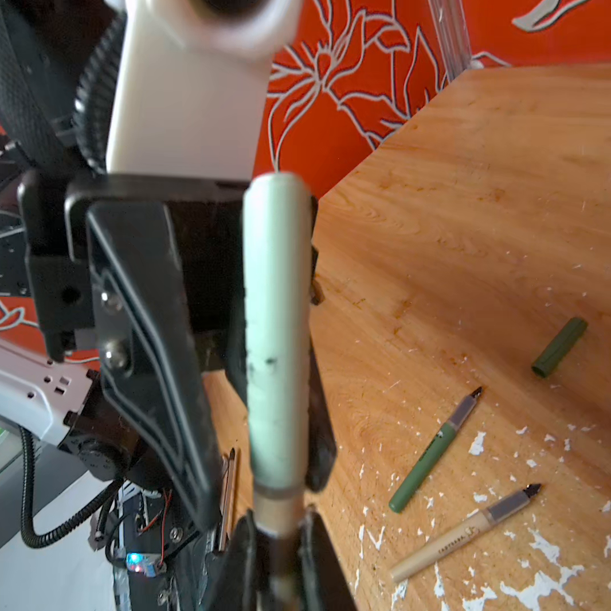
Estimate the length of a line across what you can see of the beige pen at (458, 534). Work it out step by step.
True size ~ 12.2 cm
Edges: (391, 576), (540, 485)
Apparent size = sqrt((540 - 391)**2 + (576 - 485)**2) = 175 px
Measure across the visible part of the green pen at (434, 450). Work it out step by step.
True size ~ 12.2 cm
Edges: (392, 510), (479, 387)
Apparent size = sqrt((479 - 392)**2 + (510 - 387)**2) = 151 px
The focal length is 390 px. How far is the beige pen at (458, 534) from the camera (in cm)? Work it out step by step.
Distance = focal length * true size / apparent size = 390 * 12.2 / 175 = 27.2 cm
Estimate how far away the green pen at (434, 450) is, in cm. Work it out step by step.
Distance = focal length * true size / apparent size = 390 * 12.2 / 151 = 31.5 cm
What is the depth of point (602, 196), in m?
0.394
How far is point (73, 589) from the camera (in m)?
0.441
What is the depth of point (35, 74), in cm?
15.5
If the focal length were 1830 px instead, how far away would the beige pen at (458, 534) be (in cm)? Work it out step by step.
Distance = focal length * true size / apparent size = 1830 * 12.2 / 175 = 127.6 cm
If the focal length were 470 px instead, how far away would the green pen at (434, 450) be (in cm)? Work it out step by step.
Distance = focal length * true size / apparent size = 470 * 12.2 / 151 = 38.0 cm
